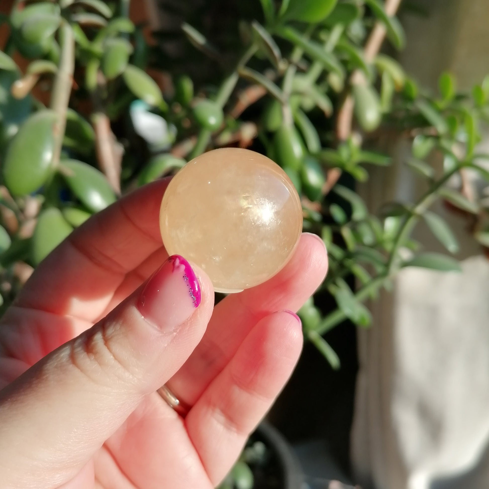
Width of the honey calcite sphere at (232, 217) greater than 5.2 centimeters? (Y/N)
N.
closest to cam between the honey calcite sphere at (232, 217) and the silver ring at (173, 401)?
The honey calcite sphere.
